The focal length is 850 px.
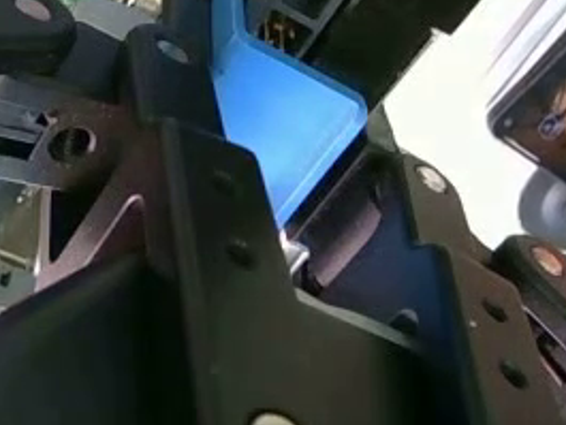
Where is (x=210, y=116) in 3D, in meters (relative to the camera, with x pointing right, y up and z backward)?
(-0.009, 0.012, -0.106)

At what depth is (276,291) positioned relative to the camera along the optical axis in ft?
0.267

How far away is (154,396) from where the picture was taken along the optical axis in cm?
7.2

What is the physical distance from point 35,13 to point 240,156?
33 millimetres

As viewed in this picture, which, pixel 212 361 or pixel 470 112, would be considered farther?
pixel 470 112

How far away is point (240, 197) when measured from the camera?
3.51 inches

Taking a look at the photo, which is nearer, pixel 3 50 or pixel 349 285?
pixel 3 50

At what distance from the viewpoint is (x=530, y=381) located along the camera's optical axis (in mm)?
91

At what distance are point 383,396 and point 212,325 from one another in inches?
0.86

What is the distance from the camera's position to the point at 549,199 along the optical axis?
55.3cm

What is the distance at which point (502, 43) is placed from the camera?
0.488 metres

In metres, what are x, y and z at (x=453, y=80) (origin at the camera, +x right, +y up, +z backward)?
(0.099, 0.078, -0.500)

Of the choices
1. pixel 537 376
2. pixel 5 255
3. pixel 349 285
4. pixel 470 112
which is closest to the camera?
pixel 537 376

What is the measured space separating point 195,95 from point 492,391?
49mm

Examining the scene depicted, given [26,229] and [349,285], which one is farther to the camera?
[26,229]

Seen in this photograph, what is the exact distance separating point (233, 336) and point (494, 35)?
44.3 centimetres

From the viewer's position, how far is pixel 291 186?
0.136 metres

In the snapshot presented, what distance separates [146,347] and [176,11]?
0.069m

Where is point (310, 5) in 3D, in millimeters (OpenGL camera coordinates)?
(4, 32, -127)

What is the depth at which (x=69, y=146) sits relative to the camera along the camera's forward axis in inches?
4.26

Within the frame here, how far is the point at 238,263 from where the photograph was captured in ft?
0.267

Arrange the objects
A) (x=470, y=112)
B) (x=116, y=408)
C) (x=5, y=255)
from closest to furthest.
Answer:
(x=116, y=408), (x=5, y=255), (x=470, y=112)
